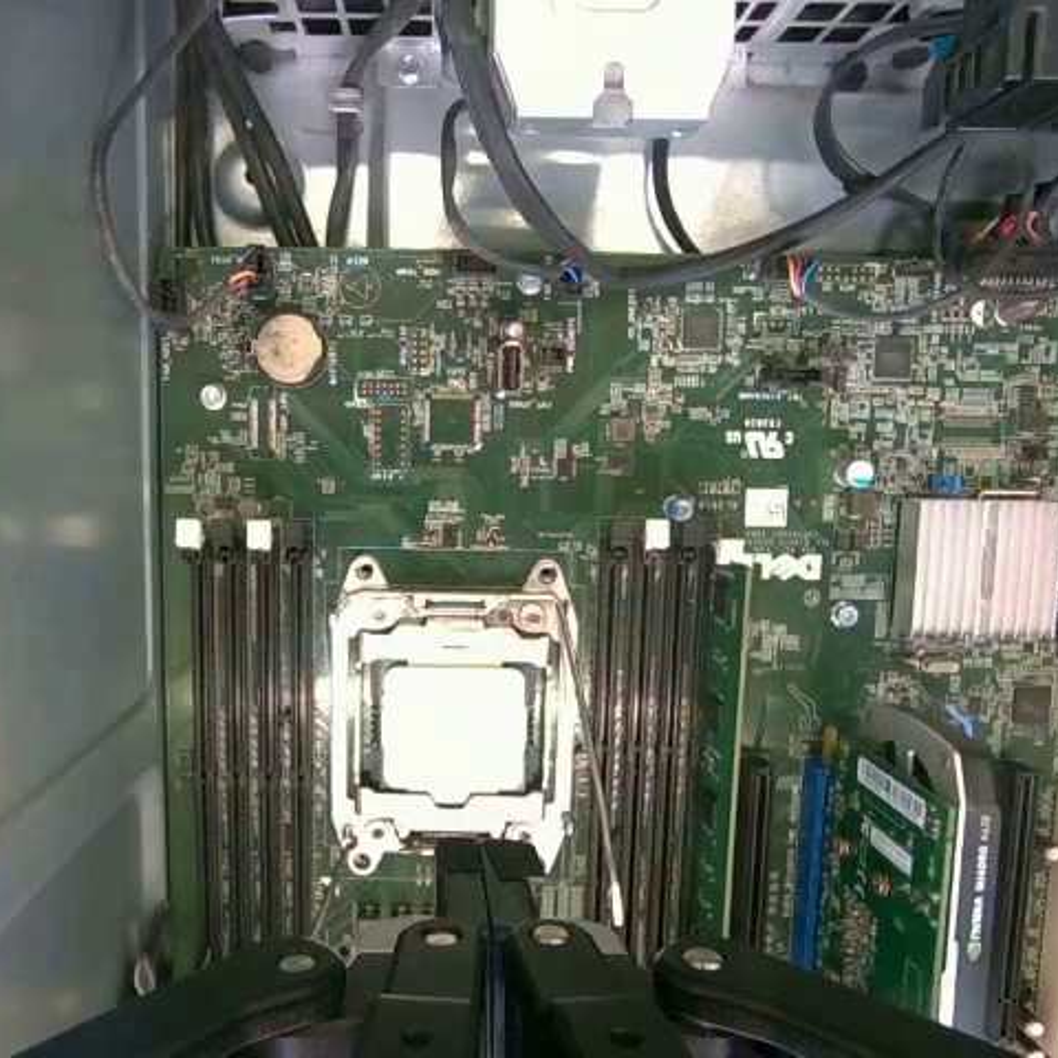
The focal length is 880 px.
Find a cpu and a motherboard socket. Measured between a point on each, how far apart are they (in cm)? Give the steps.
Cpu: pixel (450, 735), depth ~ 27.0 cm
Motherboard socket: pixel (351, 761), depth ~ 27.8 cm
Gap in the image plane ~ 3.3 cm
Depth gap = 27.8 - 27.0 = 0.8 cm
Distance = sqrt(gap in the image plane**2 + depth gap**2) = sqrt(3.3**2 + 0.8**2) = 3.4 cm
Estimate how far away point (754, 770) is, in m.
0.270
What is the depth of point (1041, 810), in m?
0.279
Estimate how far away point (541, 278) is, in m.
0.262
